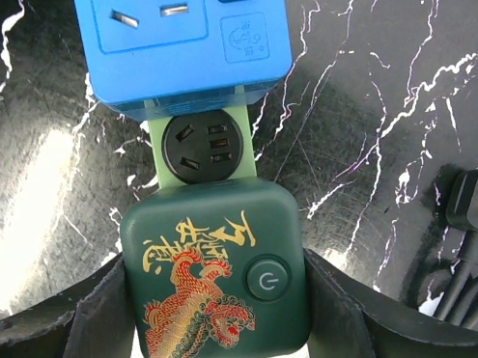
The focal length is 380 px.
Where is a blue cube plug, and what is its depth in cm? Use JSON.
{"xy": [176, 31], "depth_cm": 10.8}
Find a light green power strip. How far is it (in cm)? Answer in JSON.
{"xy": [204, 148], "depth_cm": 16.9}
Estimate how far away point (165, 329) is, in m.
0.119
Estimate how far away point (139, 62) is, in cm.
11.0
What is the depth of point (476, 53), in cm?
20.9
